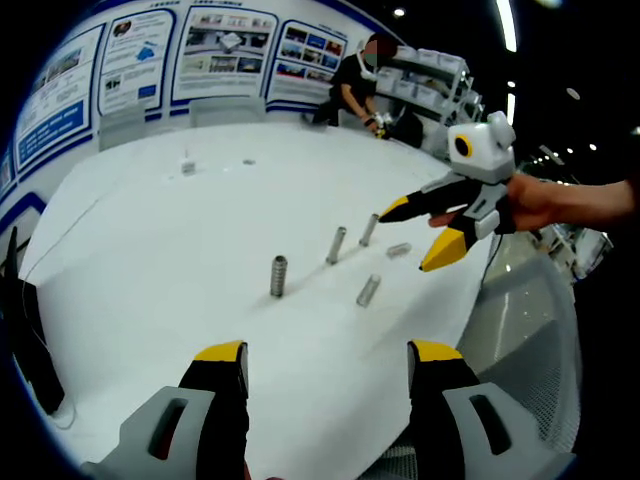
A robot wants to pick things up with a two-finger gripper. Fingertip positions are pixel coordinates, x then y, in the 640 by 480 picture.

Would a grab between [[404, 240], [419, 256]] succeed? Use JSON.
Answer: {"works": false, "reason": "misses"}

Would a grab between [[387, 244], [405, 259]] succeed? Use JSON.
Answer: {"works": true}

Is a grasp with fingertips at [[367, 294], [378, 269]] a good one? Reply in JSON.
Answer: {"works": false, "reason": "finger_hits_object"}

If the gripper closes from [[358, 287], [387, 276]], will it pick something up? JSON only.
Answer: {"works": false, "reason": "slips"}

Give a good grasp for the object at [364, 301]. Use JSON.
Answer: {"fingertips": [[357, 274], [385, 299]]}

